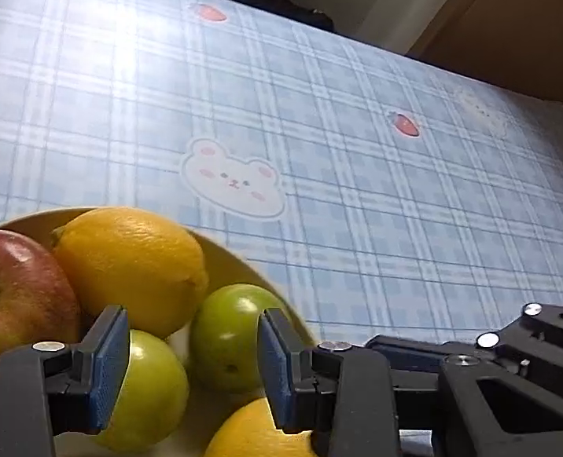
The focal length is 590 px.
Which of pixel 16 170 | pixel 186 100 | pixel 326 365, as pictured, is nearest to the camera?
pixel 326 365

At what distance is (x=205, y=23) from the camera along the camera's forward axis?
15.97 inches

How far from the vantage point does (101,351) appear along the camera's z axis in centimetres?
10.6

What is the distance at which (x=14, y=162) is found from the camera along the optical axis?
0.863 ft

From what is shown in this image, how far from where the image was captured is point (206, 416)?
0.758ft

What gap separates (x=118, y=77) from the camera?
13.02 inches

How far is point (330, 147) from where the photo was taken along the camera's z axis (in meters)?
0.39

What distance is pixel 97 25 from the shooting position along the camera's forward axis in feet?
1.14

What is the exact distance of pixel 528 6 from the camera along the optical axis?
59.5 cm

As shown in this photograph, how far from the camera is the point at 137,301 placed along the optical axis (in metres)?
0.21

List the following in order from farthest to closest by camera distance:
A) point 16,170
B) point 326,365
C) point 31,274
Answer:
point 16,170 > point 31,274 > point 326,365

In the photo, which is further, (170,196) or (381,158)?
(381,158)

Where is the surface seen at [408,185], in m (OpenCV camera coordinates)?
(0.089, -0.029, 0.404)

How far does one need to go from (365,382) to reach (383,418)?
0.036 feet

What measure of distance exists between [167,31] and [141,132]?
0.10m

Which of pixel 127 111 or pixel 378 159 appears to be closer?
pixel 127 111

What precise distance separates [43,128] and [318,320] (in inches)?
6.86

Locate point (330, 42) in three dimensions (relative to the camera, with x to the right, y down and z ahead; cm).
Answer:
(4.4, -15.6, 47.6)

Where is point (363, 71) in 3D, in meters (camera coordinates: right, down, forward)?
(0.069, -0.127, 0.467)

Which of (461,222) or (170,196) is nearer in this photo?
(170,196)

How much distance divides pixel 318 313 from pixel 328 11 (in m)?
1.10

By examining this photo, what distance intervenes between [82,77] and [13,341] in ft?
0.65

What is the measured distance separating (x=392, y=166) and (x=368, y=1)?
94.0 cm
